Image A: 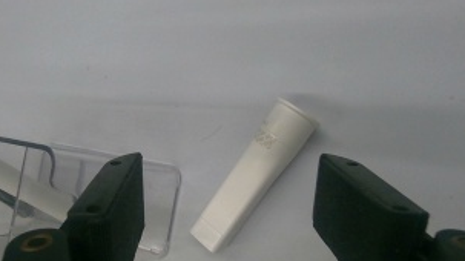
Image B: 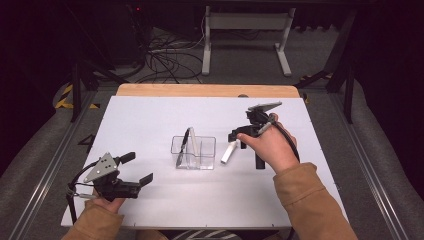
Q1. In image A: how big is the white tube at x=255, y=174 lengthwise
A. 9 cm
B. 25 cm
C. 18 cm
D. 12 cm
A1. A.

